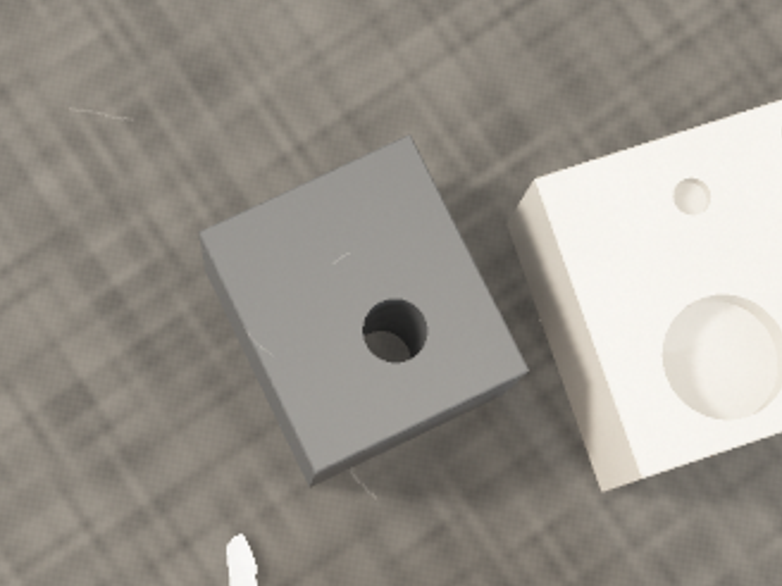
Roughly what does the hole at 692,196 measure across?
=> 1 centimeter.
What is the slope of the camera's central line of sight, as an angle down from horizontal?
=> 79 degrees.
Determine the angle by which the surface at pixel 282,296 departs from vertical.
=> 90 degrees.
